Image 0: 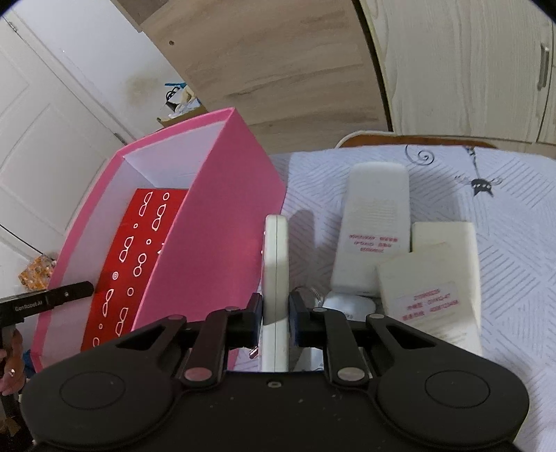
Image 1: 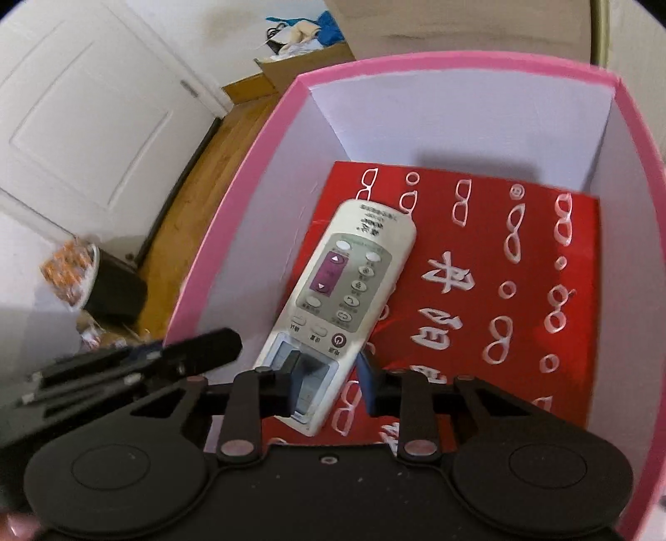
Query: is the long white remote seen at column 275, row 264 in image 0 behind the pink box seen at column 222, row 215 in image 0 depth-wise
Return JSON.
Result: {"value": false}
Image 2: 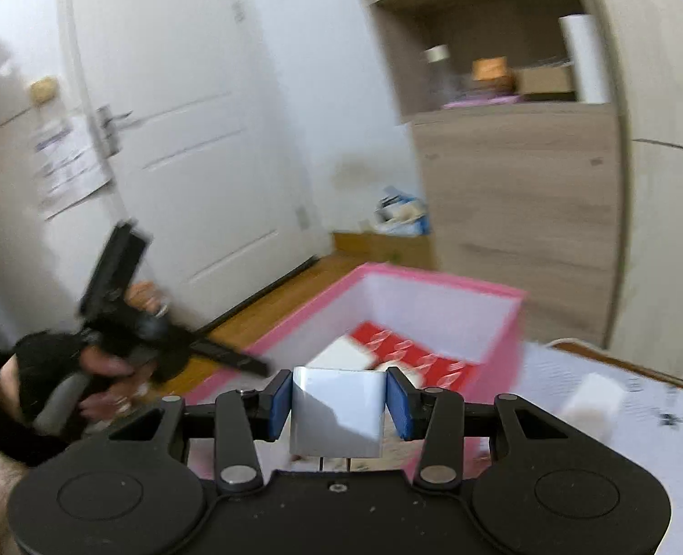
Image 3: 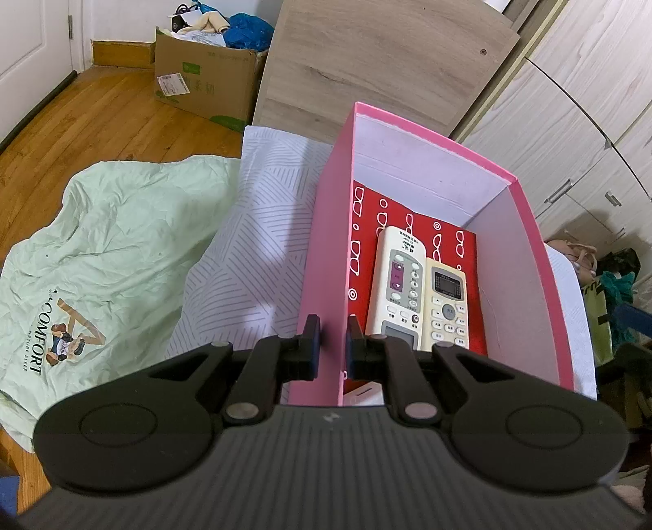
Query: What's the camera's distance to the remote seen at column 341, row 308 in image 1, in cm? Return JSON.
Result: {"value_cm": 17.5}
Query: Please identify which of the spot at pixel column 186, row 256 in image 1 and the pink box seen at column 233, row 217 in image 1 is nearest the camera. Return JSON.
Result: {"value": "pink box seen at column 233, row 217 in image 1"}
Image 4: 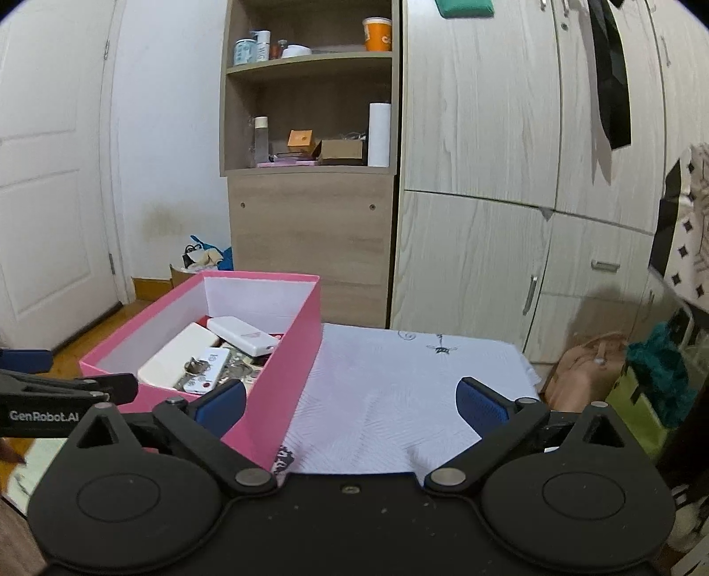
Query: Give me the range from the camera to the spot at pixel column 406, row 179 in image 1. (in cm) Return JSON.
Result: {"value_cm": 20.3}
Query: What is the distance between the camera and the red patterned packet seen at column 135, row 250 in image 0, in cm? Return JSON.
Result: {"value_cm": 27.5}
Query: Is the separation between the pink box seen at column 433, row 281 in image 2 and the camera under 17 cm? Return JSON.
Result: {"value": false}
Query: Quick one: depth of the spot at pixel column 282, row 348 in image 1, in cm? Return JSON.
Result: {"value_cm": 17.9}
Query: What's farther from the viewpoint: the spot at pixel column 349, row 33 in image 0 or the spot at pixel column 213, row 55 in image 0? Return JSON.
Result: {"value": "spot at pixel column 213, row 55 in image 0"}
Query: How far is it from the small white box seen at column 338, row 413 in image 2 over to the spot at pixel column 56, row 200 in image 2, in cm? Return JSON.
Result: {"value_cm": 129.4}
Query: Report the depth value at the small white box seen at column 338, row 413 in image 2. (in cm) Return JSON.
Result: {"value_cm": 11.9}
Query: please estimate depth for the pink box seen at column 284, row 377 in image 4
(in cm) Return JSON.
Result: {"value_cm": 32.9}
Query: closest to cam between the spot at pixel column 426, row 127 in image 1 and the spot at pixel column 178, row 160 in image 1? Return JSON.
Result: {"value": "spot at pixel column 426, row 127 in image 1"}
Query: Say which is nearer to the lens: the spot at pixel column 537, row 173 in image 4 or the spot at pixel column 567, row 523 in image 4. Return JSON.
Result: {"value": "spot at pixel column 567, row 523 in image 4"}
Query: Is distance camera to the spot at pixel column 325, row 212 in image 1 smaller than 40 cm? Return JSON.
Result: {"value": true}
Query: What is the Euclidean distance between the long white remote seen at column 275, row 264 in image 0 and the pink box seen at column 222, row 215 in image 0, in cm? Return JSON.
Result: {"value_cm": 5.6}
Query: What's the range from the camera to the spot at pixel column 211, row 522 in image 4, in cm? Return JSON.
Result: {"value_cm": 4.2}
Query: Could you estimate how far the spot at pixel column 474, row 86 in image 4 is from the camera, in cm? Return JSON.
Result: {"value_cm": 59.1}
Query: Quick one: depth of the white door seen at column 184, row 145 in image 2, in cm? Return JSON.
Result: {"value_cm": 117.3}
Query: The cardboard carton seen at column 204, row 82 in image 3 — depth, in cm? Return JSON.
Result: {"value_cm": 68.4}
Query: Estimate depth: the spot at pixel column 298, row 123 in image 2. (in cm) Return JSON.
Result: {"value_cm": 148.9}
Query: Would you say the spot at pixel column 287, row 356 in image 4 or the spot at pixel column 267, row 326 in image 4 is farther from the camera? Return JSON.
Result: {"value": "spot at pixel column 267, row 326 in image 4"}
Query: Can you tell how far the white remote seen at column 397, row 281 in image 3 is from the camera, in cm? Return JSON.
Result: {"value_cm": 25.9}
